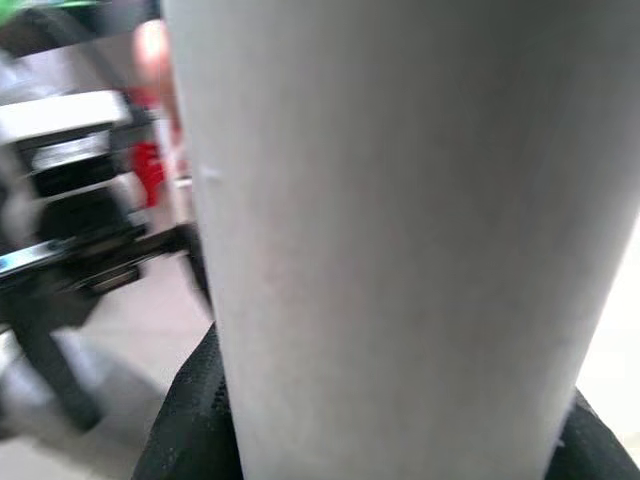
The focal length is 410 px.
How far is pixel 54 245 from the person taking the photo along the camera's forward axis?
0.17 meters

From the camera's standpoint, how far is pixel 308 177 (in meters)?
0.04

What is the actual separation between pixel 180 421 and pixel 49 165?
13.3cm

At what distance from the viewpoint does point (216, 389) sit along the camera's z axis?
2.57 inches

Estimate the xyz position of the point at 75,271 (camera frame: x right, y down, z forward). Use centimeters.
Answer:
(-11.3, 1.6, 18.4)

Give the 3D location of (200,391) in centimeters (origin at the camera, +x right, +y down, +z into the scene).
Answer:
(-1.9, 2.5, 6.5)

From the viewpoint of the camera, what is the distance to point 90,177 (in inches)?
6.45

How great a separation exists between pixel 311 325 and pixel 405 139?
0.03 m

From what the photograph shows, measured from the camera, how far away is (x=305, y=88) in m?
0.04

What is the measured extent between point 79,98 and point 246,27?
0.472ft

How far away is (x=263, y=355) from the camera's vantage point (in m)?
0.06

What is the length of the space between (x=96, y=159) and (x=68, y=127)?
0.01 meters

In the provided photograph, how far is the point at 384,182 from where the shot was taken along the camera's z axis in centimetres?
4.4

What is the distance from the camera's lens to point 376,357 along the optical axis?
0.05 metres

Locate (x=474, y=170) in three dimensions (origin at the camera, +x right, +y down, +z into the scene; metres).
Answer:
(0.016, -0.007, 0.043)

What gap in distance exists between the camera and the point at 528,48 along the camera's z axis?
0.04 m

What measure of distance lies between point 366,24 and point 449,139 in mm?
14
